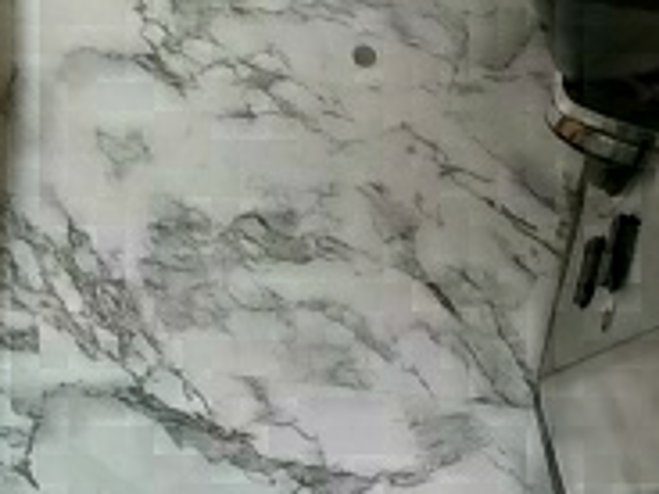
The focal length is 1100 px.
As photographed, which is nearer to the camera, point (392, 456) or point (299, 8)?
point (392, 456)

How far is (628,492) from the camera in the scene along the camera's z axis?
205mm

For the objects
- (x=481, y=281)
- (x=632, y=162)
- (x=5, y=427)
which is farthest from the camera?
(x=481, y=281)

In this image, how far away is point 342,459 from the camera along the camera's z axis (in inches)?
10.16

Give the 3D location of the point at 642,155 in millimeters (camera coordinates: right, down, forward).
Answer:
(63, -19, 220)

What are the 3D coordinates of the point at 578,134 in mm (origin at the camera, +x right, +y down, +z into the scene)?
(51, -23, 225)

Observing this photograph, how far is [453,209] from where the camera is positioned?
0.917ft

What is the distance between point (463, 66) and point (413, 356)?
0.260ft

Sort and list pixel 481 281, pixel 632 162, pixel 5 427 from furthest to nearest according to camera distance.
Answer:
pixel 481 281, pixel 5 427, pixel 632 162

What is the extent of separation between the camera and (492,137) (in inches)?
11.29

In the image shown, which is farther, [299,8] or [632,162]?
[299,8]

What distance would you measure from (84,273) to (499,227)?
10.1cm

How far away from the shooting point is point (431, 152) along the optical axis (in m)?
0.283

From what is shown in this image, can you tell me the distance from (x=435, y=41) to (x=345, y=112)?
0.032 m

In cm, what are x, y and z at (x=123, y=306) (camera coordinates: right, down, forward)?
(-4.7, 1.4, 26.1)

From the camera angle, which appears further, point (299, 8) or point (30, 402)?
point (299, 8)

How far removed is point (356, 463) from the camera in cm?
25.8

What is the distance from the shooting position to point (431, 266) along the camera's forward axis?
0.901ft

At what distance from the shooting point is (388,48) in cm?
28.9

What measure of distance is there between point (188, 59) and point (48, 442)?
9.7cm

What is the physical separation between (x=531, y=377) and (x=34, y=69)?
140mm

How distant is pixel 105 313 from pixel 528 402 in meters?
0.102

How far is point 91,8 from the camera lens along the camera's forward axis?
0.280 meters
